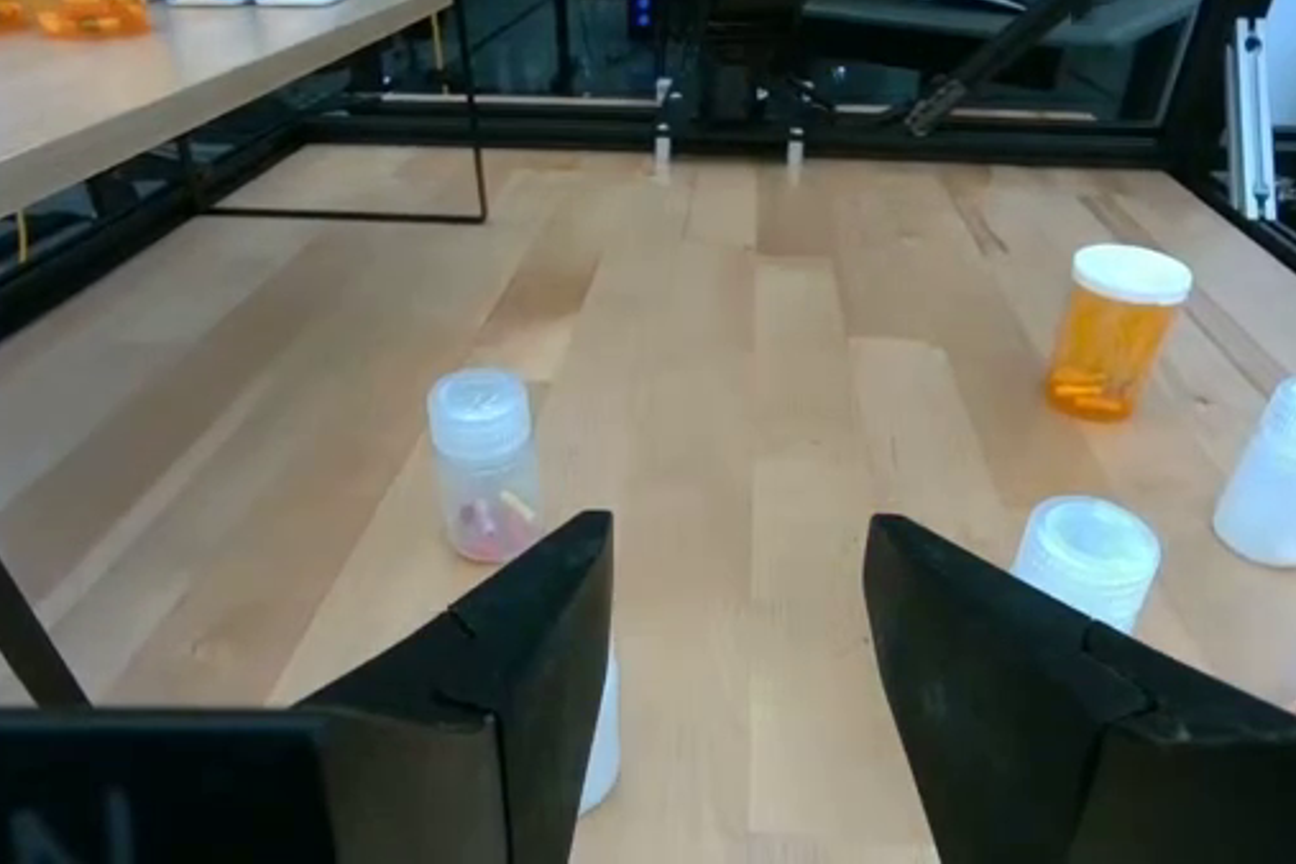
**Relative to the camera, where is the orange bottle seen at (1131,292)? Axes are x right, y down, z forward; units are cm.**
(18.5, -4.8, 33.0)

